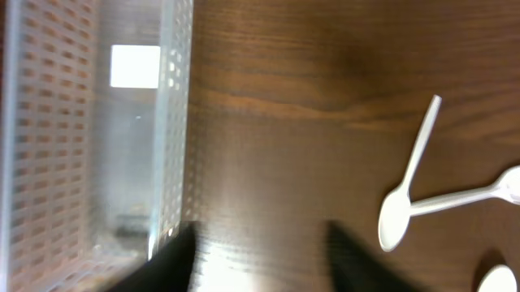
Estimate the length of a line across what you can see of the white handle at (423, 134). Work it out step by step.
Physical size ≈ 10.3 cm
Endpoints: (404, 186), (438, 96)
Size in pixels = sqrt((438 - 404)^2 + (186 - 96)^2) = 96 px
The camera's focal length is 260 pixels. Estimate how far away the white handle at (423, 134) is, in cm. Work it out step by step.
Depth = focal length * physical size / size in pixels = 260 * 10.3 / 96 = 27.9 cm
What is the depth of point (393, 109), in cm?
27.9
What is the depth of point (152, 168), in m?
0.287
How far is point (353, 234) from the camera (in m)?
0.282
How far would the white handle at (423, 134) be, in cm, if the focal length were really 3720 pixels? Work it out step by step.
Depth = focal length * physical size / size in pixels = 3720 * 10.3 / 96 = 399.1 cm
